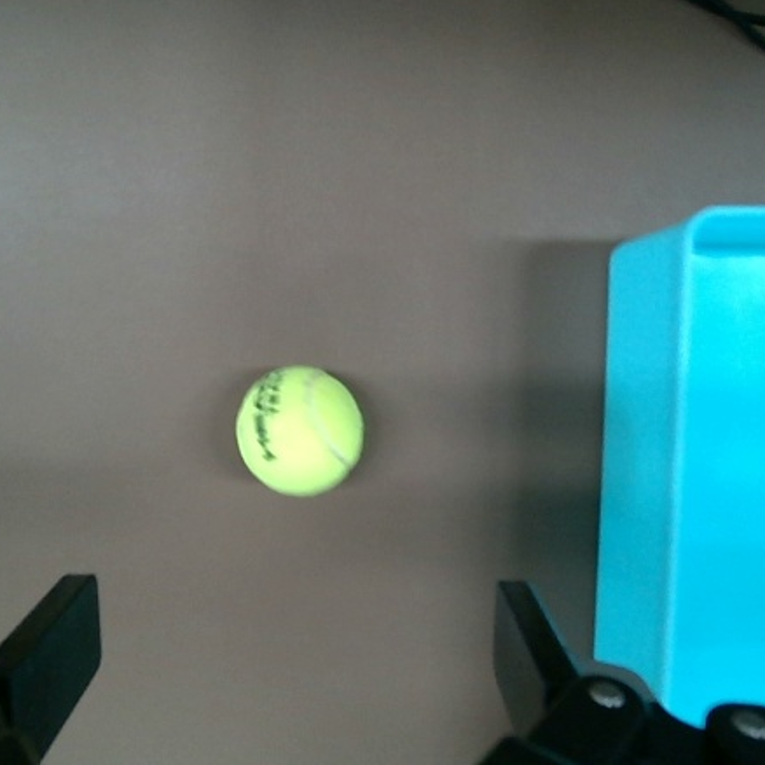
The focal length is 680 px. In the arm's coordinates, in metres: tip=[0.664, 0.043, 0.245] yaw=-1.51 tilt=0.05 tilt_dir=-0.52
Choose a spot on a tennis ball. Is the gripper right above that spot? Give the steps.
Tennis ball: pixel (297, 416)
Where the gripper would land: (312, 442)
Offset right in the image ≈ -0.006 m
Offset up in the image ≈ 0.013 m
Image right, in the arm's axes = (cos(yaw), sin(yaw)) = (cos(-1.51), sin(-1.51)) = (0.061, -0.998)
Image up, in the arm's axes = (-sin(yaw), cos(yaw)) = (0.998, 0.061)
Move = offset right × image right + offset up × image up = -0.006 × (0.061, -0.998) + 0.013 × (0.998, 0.061) = (0.013, 0.007) m
Target = tip + move = (0.664, 0.043) + (0.013, 0.007) = (0.677, 0.050) m
Length of the move = √(0.013² + 0.007²) = 0.015 m
Lined up (within 0.02 m)? 0.015 < 0.02, so yes
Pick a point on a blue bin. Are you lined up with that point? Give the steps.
Blue bin: pixel (751, 528)
Where the gripper would land: (312, 442)
Offset right in the image ≈ 0.279 m
Offset up in the image ≈ -0.078 m
Image right, in the arm's axes = (cos(yaw), sin(yaw)) = (cos(-1.51), sin(-1.51)) = (0.061, -0.998)
Image up, in the arm's axes = (-sin(yaw), cos(yaw)) = (0.998, 0.061)
Move = offset right × image right + offset up × image up = 0.279 × (0.061, -0.998) + (-0.078) × (0.998, 0.061) = (-0.061, -0.283) m
Target = tip + move = (0.664, 0.043) + (-0.061, -0.283) = (0.603, -0.240) m
Length of the move = √((-0.061)² + (-0.283)²) = 0.289 m
Lined up (within 0.02 m)? 0.289 ≥ 0.02, so no
